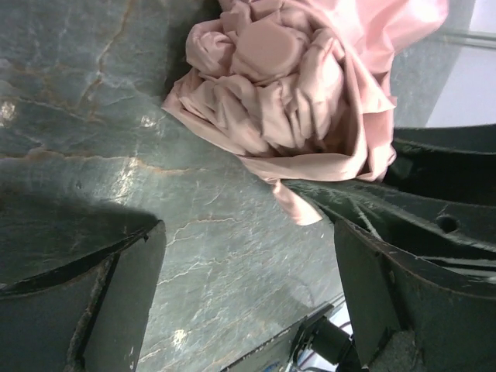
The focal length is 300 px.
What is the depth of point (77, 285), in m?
0.075
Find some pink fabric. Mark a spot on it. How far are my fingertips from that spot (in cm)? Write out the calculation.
Where the fingertips would meet: at (248, 227), depth ≈ 14.9 cm
Pink fabric: at (284, 88), depth ≈ 10.7 cm
Ahead = object depth - fingertip depth = 10.7 - 14.9 = -4.2 cm
Right of the fingertips ≈ 1.3 cm
Down from the fingertips ≈ -5.4 cm
Total distance = sqrt(ahead^2 + right^2 + down^2) = sqrt((-4.2)^2 + 1.3^2 + (-5.4)^2) = 7.0 cm
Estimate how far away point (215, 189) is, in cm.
17.5
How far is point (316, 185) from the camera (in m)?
0.161
